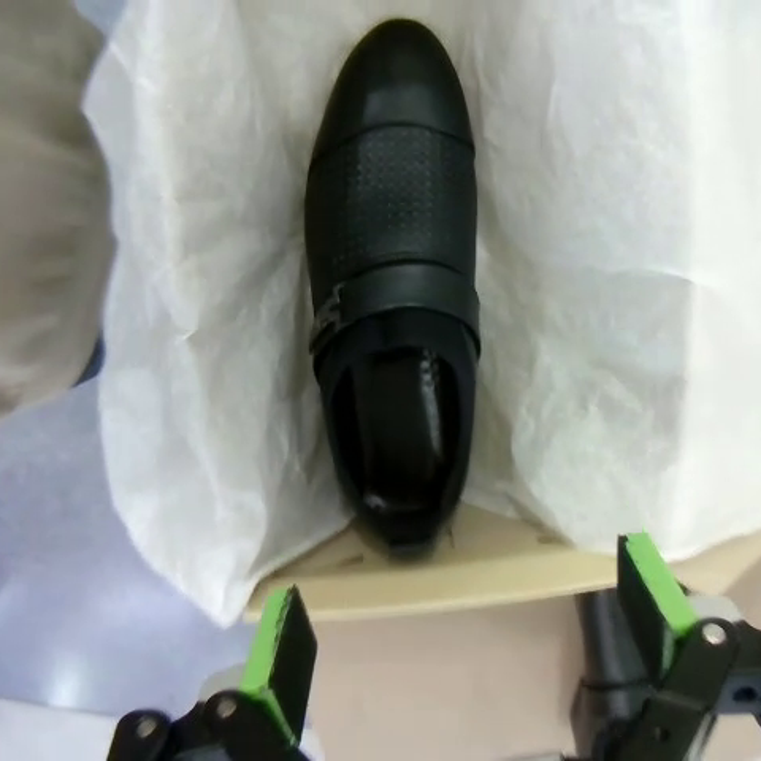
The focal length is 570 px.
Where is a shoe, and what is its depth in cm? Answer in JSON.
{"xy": [390, 197], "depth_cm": 23.6}
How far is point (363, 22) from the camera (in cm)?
26.7
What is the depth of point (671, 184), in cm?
20.5
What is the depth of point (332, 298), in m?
0.243
